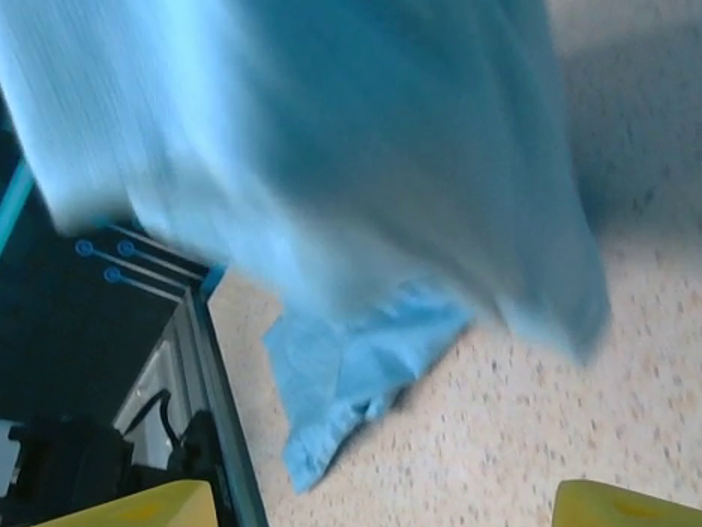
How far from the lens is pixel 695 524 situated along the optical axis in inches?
2.74

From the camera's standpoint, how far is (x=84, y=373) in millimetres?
718

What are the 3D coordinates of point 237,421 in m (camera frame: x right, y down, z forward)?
(-0.094, 0.132, 0.488)

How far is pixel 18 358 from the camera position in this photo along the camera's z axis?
0.677 m

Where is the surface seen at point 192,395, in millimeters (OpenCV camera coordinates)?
(-155, 130, 576)

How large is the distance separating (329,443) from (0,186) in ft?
1.500

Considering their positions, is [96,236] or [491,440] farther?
[96,236]

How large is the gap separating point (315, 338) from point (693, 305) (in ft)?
0.843

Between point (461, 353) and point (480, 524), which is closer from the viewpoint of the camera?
point (480, 524)

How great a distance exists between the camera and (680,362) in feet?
0.697

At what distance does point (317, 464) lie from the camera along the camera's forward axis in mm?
363

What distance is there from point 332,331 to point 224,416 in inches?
6.33

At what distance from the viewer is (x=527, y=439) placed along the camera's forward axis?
0.253 m

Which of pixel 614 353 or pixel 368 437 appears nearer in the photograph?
pixel 614 353

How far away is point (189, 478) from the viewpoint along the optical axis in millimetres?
474

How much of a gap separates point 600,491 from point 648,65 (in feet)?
0.857

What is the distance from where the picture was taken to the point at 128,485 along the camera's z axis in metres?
0.413

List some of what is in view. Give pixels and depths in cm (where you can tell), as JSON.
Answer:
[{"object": "blue shirt", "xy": [312, 135]}, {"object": "metal frame rail", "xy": [234, 437], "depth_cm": 46.7}]
